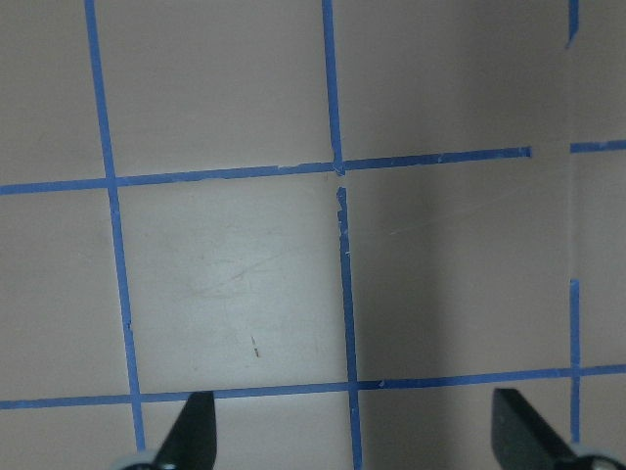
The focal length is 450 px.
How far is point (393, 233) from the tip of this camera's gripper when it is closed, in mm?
326

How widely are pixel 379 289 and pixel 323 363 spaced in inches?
3.99

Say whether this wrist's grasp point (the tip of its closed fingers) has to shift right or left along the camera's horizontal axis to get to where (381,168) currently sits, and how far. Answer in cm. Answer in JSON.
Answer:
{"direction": "right", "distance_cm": 5.6}

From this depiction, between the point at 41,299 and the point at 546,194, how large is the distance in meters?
0.544

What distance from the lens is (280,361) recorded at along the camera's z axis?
1.614 feet

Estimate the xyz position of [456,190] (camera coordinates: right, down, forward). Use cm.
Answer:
(14.5, -4.8, 46.6)

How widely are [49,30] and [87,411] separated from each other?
40.5 centimetres

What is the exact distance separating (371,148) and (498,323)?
229 millimetres

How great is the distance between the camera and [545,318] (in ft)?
1.576

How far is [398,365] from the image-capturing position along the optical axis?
490 millimetres

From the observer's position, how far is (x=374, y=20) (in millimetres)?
449

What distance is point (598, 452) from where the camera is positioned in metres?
0.495

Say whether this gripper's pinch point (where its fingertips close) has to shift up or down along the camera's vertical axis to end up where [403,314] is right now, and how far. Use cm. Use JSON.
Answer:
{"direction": "down", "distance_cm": 2.5}

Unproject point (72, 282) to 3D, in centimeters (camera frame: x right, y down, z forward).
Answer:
(-26.0, 4.9, 48.5)

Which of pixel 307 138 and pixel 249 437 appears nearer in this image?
pixel 307 138

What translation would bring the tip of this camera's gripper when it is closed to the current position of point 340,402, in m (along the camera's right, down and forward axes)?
(0.015, 0.124, 0.336)

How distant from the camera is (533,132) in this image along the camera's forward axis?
18.03 inches

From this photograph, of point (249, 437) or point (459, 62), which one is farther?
point (249, 437)

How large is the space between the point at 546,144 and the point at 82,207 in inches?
18.99

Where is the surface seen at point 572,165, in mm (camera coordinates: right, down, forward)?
(262, -72, 461)

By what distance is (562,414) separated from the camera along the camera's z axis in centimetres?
49.3

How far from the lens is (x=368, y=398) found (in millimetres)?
495

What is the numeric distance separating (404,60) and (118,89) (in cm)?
29.0

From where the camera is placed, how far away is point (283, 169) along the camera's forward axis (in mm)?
467
